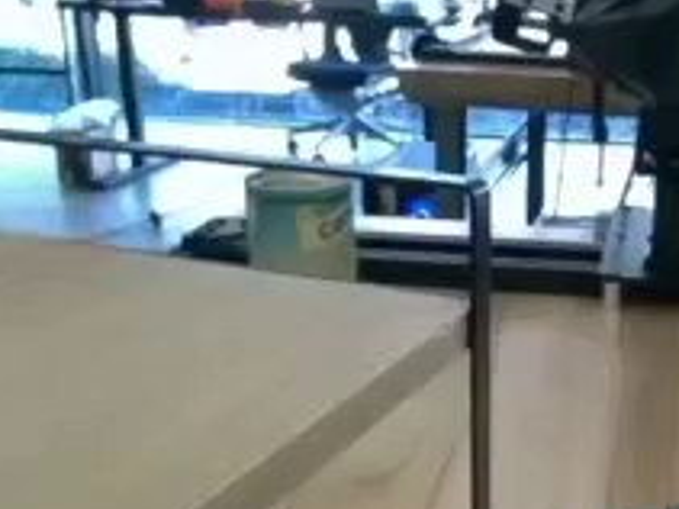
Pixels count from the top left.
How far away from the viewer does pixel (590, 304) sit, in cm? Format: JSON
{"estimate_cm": 72.1}
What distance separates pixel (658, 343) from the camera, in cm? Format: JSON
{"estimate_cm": 64.0}
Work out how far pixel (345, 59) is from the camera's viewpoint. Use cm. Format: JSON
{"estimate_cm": 380.9}
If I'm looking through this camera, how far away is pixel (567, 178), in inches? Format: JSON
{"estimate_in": 121.3}
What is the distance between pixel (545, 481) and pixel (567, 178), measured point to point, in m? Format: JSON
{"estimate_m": 2.685}
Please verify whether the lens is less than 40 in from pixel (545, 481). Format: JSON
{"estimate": true}
